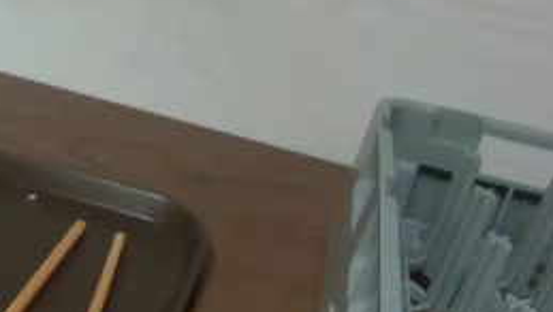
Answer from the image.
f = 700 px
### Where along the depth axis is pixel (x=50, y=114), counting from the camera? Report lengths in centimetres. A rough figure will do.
58 cm from the camera.

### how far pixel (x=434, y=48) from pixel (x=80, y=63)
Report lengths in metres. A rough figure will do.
approx 0.30 m

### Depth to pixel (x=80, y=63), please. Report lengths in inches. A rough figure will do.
Roughly 24 in.

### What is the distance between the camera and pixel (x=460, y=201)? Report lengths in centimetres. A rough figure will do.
Depth: 48 cm.

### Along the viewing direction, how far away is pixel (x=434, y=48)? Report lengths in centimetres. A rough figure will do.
It's roughly 57 cm from the lens.

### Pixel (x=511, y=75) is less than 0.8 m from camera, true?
Yes

